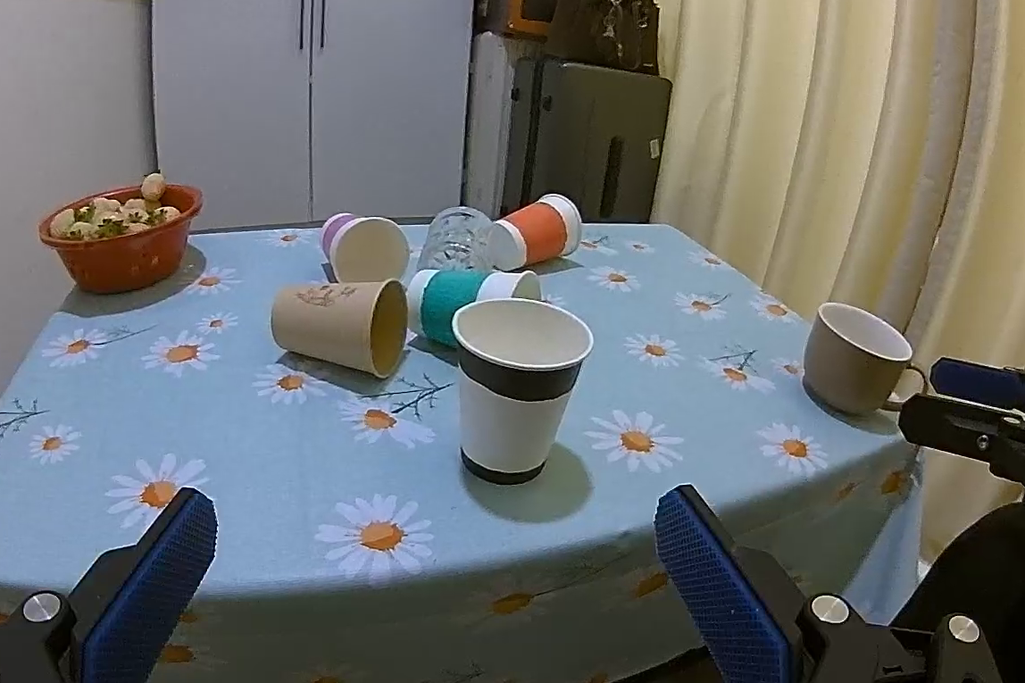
Q: What's the kraft cup at [354, 325]'s width? Tell me briefly.
A: Something like 56 mm.
Q: what length is the kraft cup at [354, 325]
Answer in a sentence.
A: It's 102 mm long.
Q: How wide does the hand have to open to take the black-banded paper cup at [508, 429]? Tell me briefly.
A: 60 mm wide.
Q: From where this photo was taken, how far away is the black-banded paper cup at [508, 429]? Tell me briefly.
A: Estimated at 290 mm.
Q: Actual length of the black-banded paper cup at [508, 429], please. Answer in a sentence.
A: That's around 105 mm.
